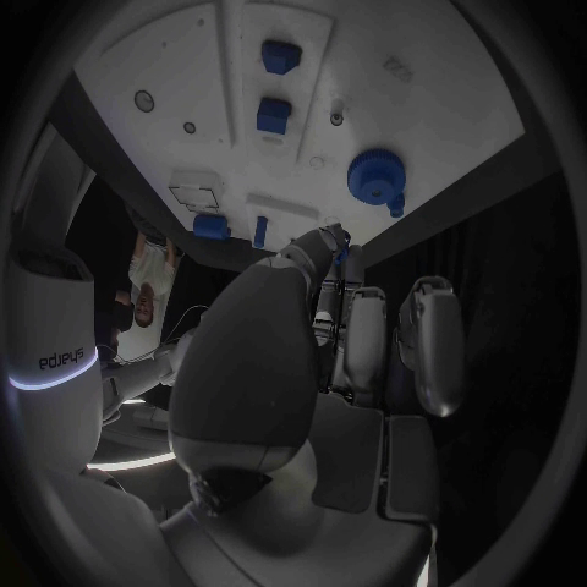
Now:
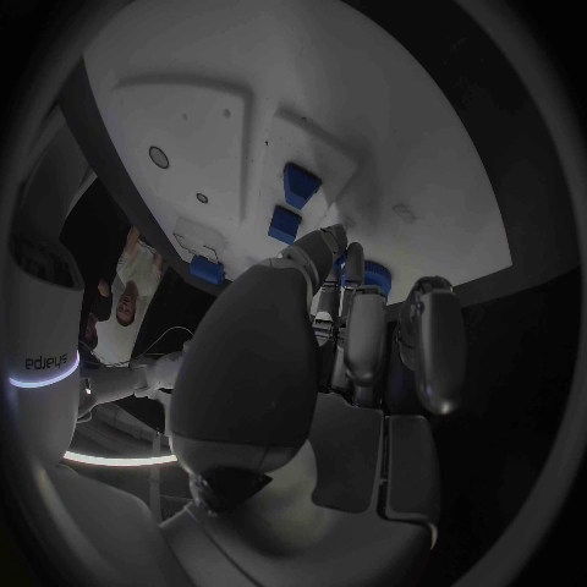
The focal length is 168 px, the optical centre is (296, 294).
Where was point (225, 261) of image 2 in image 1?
[227, 211]
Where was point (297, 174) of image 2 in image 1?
[275, 49]
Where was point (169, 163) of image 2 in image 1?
[154, 102]
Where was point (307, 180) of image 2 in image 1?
[286, 52]
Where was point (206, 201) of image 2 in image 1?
[193, 130]
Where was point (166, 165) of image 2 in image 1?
[152, 106]
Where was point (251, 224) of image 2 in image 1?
[243, 143]
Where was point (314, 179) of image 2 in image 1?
[294, 48]
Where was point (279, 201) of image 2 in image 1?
[264, 90]
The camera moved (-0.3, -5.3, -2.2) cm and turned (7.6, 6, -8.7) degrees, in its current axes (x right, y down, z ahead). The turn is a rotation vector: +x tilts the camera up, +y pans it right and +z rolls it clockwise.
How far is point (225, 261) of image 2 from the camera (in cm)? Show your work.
Same point in image 1: (227, 211)
Lens distortion: too large to triangulate
Depth by eye ≈ 29.4 cm
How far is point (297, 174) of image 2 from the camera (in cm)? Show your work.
Same point in image 1: (275, 49)
Lens distortion: too large to triangulate
Depth by eye ≈ 9.4 cm
